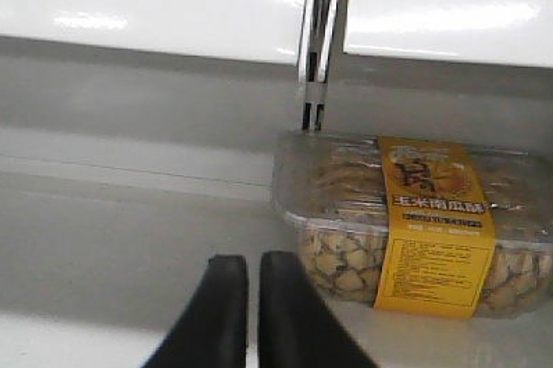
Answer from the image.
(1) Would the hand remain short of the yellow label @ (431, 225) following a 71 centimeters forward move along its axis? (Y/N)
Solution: N
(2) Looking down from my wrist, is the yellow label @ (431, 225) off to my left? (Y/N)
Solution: N
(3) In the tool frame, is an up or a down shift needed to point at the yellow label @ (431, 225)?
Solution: down
